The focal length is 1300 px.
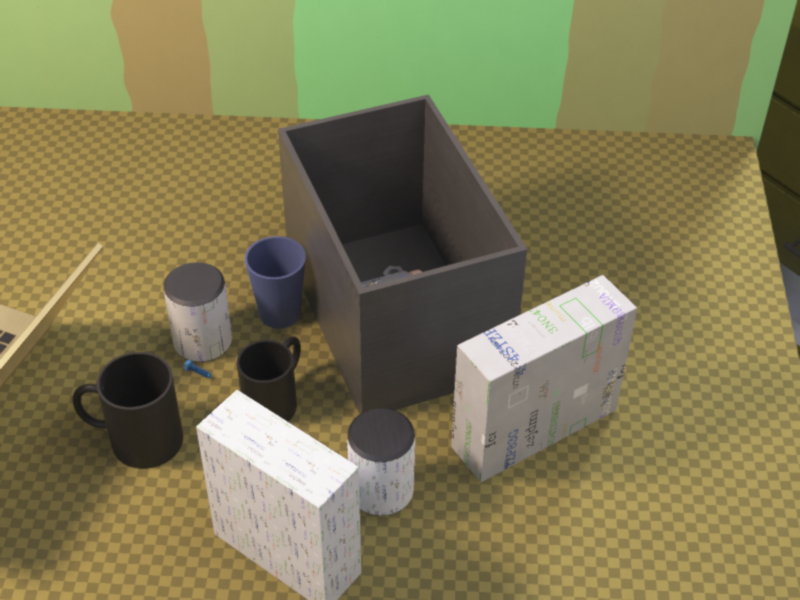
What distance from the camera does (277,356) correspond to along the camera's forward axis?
156.2 cm

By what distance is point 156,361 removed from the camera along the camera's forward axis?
1.500 metres

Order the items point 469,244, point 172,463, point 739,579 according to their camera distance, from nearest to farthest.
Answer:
point 739,579 < point 172,463 < point 469,244

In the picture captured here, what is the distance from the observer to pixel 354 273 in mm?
1436

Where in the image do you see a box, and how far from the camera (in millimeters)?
[540, 376], 1432 millimeters

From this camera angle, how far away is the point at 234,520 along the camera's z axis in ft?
4.599

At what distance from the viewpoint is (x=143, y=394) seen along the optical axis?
1.551 metres

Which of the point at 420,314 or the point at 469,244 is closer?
the point at 420,314

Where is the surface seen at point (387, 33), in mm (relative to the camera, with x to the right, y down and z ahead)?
(-18, -378, 1850)

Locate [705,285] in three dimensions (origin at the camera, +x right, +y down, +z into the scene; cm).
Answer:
(40.6, -1.9, 173.5)

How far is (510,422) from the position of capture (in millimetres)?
1461

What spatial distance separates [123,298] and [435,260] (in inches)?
16.39

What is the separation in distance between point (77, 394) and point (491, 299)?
19.14 inches

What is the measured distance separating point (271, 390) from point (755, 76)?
86.1 centimetres

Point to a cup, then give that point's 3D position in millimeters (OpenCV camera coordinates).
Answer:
[277, 291], at (-151, -11, 1613)

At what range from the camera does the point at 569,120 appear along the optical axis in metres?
1.945

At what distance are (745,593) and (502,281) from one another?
0.432m

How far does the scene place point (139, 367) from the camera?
4.971ft

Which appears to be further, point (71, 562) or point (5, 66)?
point (5, 66)
